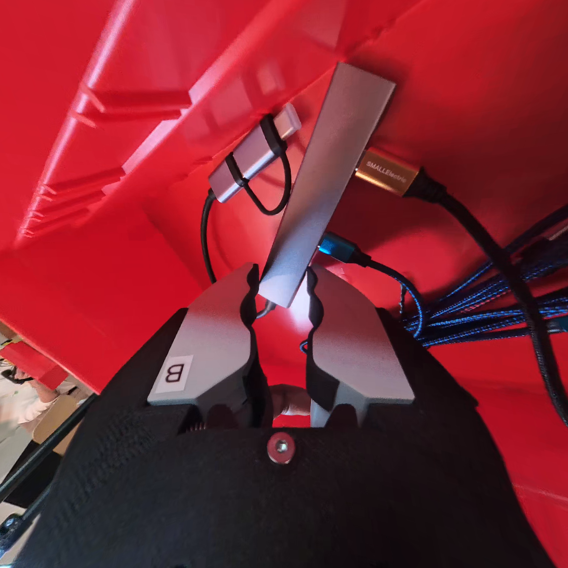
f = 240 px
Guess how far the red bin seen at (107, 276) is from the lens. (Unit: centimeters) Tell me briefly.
The camera is 15.9cm from the red bin seen at (107, 276).

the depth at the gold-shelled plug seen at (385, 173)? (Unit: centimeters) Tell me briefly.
It's roughly 9.2cm from the lens.

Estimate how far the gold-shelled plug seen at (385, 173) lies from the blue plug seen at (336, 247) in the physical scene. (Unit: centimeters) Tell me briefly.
Around 3.6cm, point to point.

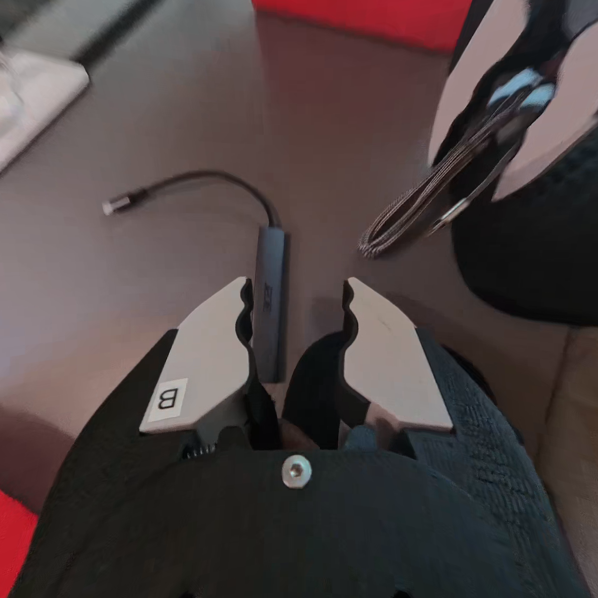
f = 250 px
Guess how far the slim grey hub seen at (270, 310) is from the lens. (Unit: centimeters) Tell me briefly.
The camera is 18.5cm from the slim grey hub seen at (270, 310).

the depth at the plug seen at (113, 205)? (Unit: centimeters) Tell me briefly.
It's roughly 23.6cm from the lens.

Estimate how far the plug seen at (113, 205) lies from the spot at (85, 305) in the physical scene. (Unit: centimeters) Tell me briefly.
Around 9.6cm, point to point.

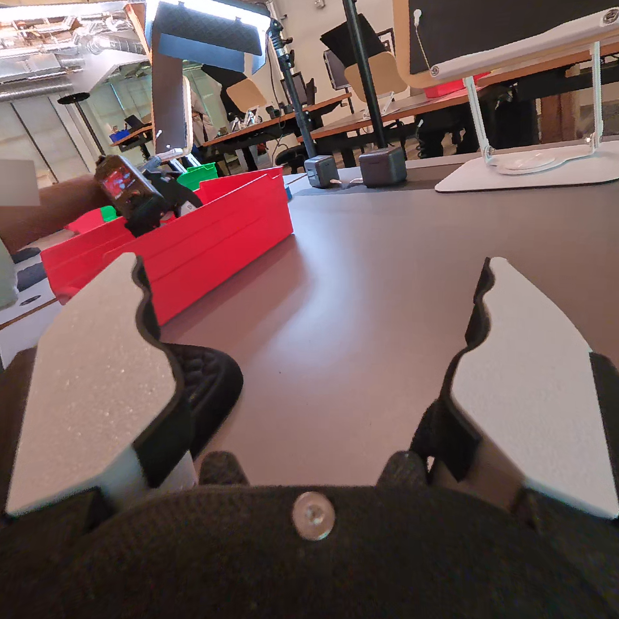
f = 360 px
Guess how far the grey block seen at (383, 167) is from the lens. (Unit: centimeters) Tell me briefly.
The camera is 60.8cm from the grey block seen at (383, 167).

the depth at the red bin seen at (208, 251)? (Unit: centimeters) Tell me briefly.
It's roughly 43.9cm from the lens.

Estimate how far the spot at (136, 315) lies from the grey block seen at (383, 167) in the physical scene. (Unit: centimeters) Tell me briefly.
Around 60.1cm, point to point.

